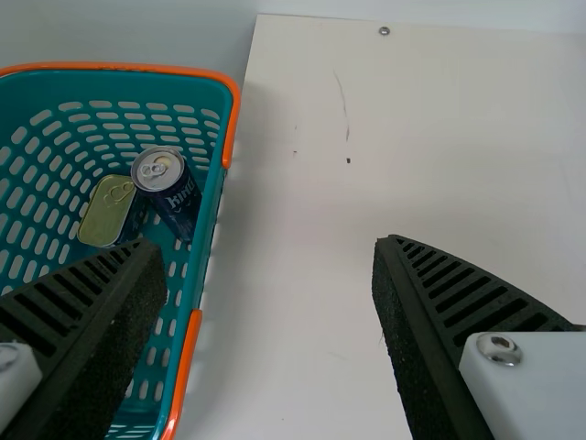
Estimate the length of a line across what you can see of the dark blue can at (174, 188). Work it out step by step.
True span ≈ 5.1 cm
Edges: (154, 206), (191, 175)
Span in the image = √((191 - 154)² + (206 - 175)²) = 48 px
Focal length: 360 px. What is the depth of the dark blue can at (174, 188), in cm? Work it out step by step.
Depth = focal length · true span / span in the image = 360 · 5.1 / 48 = 38.2 cm
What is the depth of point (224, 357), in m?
0.304
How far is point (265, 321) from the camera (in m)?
0.316
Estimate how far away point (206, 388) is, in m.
0.294
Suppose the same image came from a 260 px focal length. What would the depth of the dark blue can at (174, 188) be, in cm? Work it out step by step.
Depth = focal length · true span / span in the image = 260 · 5.1 / 48 = 27.6 cm
